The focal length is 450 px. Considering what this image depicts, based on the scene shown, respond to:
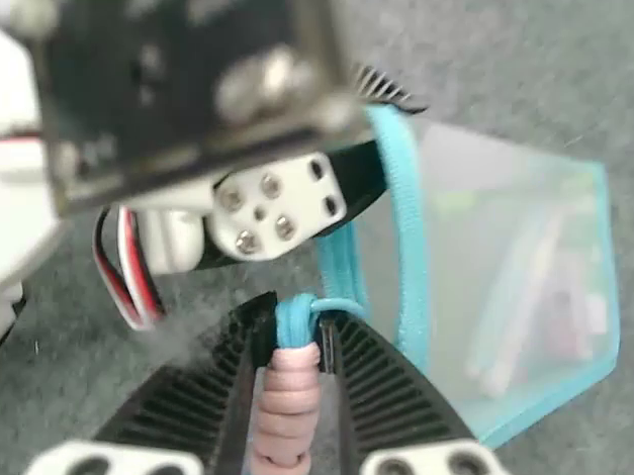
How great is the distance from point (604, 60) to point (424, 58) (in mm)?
140

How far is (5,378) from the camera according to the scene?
221mm

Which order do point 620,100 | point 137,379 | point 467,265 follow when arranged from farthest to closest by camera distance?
point 620,100
point 467,265
point 137,379

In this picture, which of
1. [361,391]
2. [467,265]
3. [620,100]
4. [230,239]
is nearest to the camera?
[361,391]

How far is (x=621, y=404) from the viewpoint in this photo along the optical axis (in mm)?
279

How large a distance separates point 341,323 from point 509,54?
261 mm

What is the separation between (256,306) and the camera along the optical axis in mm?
125

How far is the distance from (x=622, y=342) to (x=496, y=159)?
0.141 m

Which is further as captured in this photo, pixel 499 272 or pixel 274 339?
pixel 499 272

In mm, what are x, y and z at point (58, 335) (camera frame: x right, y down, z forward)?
(-127, 48, 227)

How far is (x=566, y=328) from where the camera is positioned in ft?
0.917

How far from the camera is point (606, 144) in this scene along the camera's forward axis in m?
0.308

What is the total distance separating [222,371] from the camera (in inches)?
3.92

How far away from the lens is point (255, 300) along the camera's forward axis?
12.8 cm

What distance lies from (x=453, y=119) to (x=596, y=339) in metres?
0.164

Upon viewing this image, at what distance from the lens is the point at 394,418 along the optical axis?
0.088 m

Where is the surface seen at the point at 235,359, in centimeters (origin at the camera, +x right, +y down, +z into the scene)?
(-1.9, 2.8, 10.4)

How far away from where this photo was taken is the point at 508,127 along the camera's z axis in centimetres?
29.2

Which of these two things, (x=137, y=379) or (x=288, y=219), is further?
(x=137, y=379)

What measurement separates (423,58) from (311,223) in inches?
7.96

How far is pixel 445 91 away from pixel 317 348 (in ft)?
0.723

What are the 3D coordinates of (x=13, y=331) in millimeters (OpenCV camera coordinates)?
(-147, 46, 224)

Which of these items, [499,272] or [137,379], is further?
[499,272]
